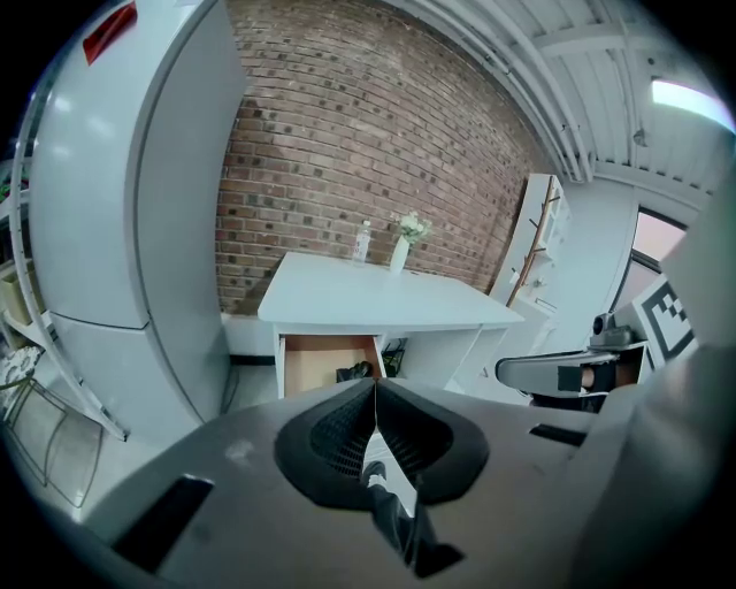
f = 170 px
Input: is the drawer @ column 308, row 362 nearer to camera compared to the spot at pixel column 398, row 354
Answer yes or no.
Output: yes
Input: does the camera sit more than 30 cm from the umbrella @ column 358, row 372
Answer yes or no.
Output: yes
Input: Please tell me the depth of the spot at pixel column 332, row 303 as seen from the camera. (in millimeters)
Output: 440 mm from the camera.
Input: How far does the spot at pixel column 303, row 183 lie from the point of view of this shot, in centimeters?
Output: About 68.1 cm.
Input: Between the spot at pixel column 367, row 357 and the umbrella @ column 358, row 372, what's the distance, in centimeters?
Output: Somewhere around 8.3 cm.
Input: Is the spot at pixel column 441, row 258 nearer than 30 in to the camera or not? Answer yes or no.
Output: no
